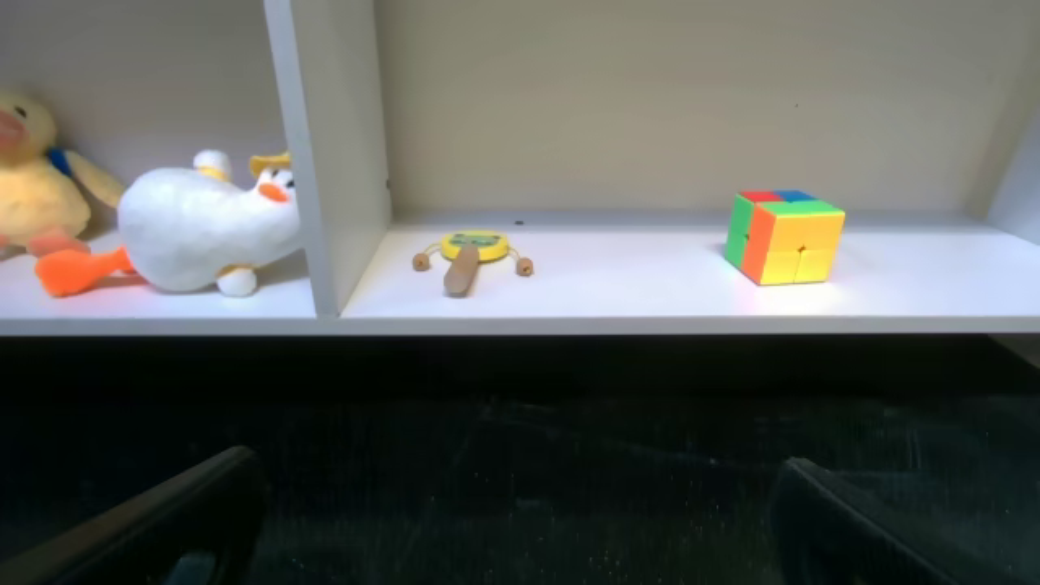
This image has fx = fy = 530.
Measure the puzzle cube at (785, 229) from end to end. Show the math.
Actual size ≈ 6.6 cm
Edges: (775, 283), (793, 190)
Size in the image = sqrt((793 - 775)^2 + (283 - 190)^2) = 95 px
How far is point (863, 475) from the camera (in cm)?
31.4
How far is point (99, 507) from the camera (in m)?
0.297
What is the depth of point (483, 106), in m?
0.449
